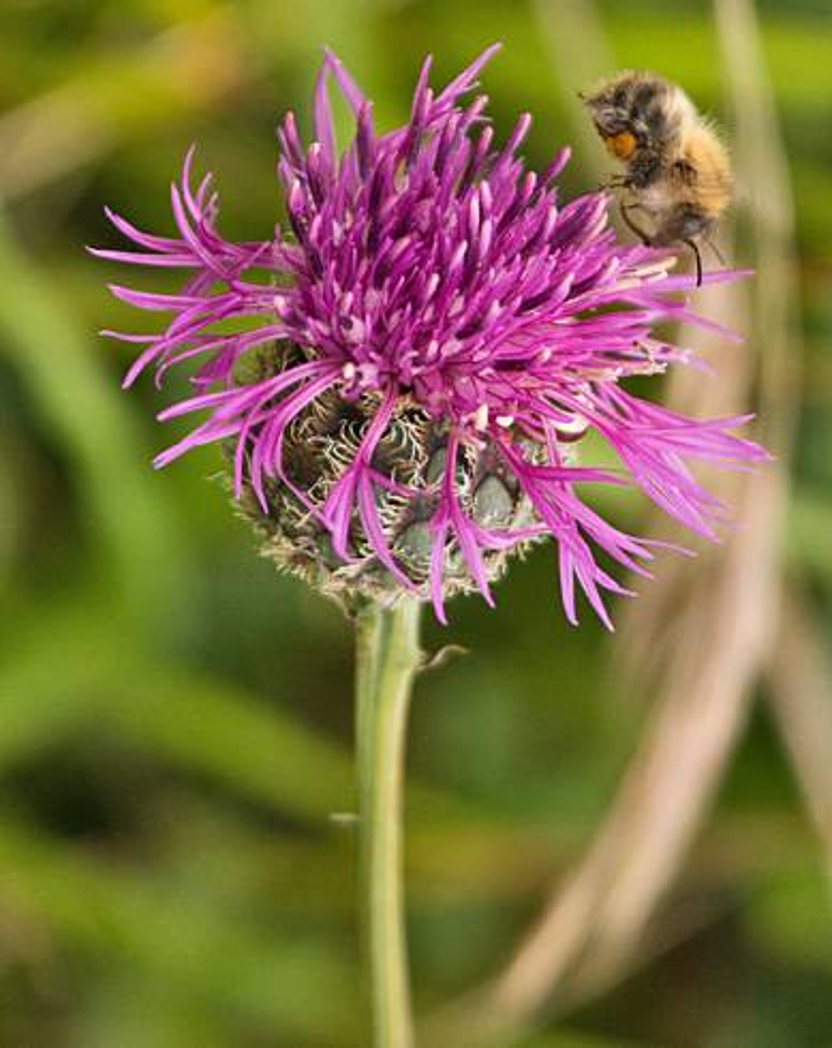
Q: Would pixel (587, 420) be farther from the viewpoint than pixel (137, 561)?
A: no
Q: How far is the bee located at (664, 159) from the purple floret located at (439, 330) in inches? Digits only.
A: 1.0
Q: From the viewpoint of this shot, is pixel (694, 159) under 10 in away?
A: yes
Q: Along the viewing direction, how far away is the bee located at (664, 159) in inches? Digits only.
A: 6.0
